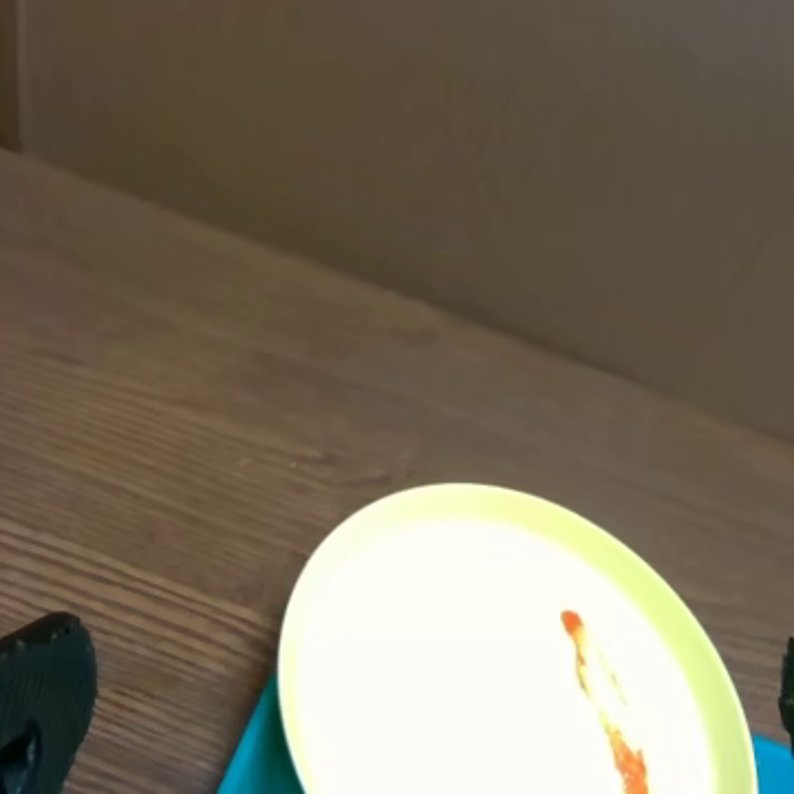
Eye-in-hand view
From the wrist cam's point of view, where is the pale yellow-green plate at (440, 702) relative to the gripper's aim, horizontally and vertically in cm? Right 0.0 centimetres / down 15.4 centimetres.
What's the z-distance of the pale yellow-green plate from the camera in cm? 27.5 centimetres.
